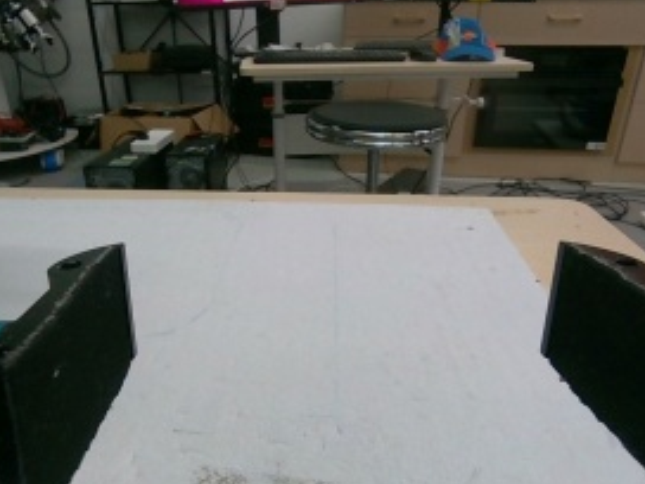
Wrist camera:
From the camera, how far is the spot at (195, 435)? 20 centimeters
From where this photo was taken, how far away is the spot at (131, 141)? 180 centimeters
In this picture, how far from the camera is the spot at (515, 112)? 261 centimeters
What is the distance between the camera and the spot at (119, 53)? 304 centimeters
